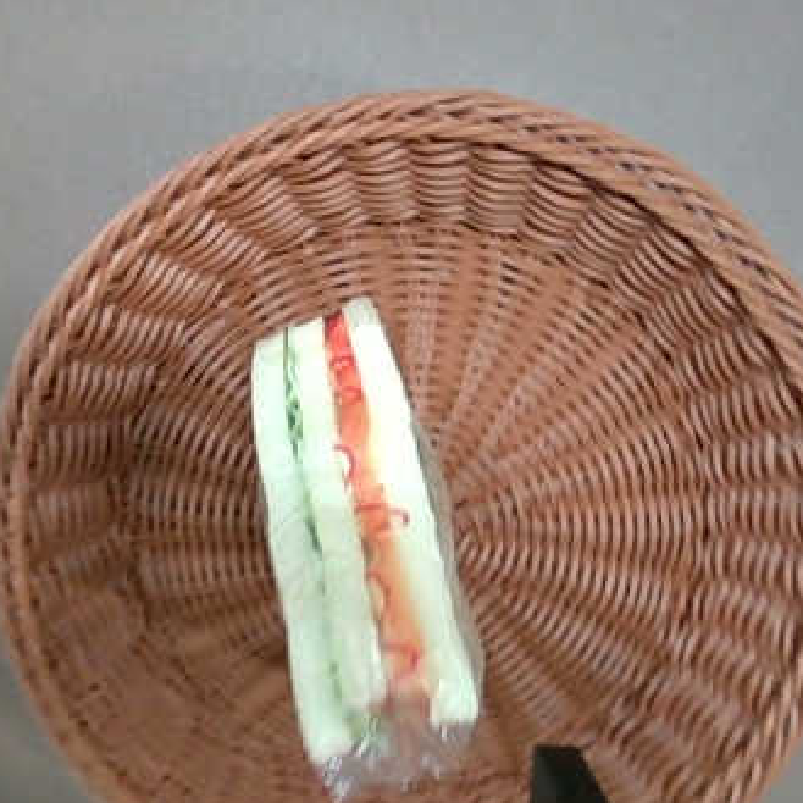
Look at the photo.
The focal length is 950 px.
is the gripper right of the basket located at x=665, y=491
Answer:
No.
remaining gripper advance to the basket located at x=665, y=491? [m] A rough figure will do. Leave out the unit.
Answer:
0.19
